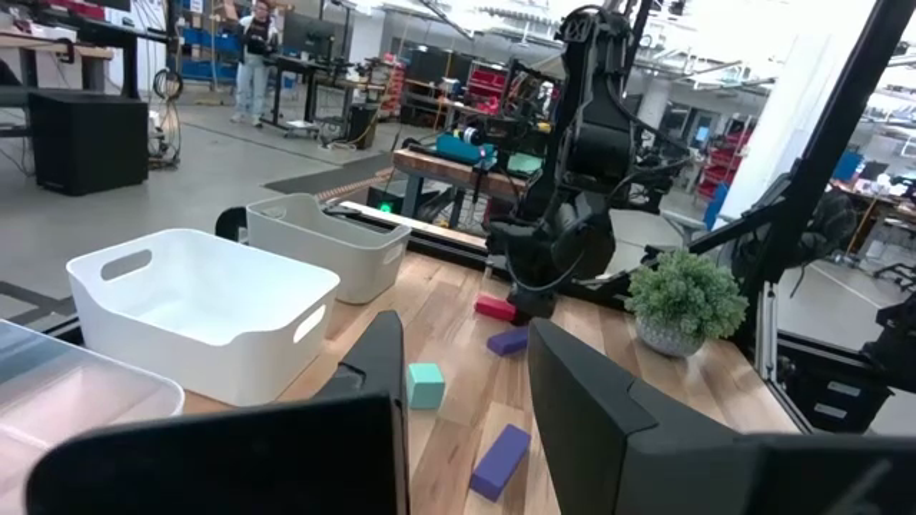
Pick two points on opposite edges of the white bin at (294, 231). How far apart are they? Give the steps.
Physical size ≈ 20.0 cm
Edges: (248, 223), (397, 271)
Size in pixels = √((397 − 248)² + (271 − 223)²) = 157 px
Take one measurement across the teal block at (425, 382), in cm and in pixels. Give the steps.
Physical size ≈ 4.1 cm
Edges: (425, 364), (425, 408)
Size in pixels = 408 − 364 = 44 px
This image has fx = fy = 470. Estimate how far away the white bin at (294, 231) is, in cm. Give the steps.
Depth = focal length × physical size ÷ size in pixels = 470 × 20.0 ÷ 157 = 59.9 cm
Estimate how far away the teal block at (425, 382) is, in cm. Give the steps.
Depth = focal length × physical size ÷ size in pixels = 470 × 4.1 ÷ 44 = 43.8 cm
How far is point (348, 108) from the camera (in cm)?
477.7
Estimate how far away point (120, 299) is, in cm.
43.8
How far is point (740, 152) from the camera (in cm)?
392.9
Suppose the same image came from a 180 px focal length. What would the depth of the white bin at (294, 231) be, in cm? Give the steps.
Depth = focal length × physical size ÷ size in pixels = 180 × 20.0 ÷ 157 = 22.9 cm
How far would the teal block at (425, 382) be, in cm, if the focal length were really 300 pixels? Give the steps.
Depth = focal length × physical size ÷ size in pixels = 300 × 4.1 ÷ 44 = 28.0 cm
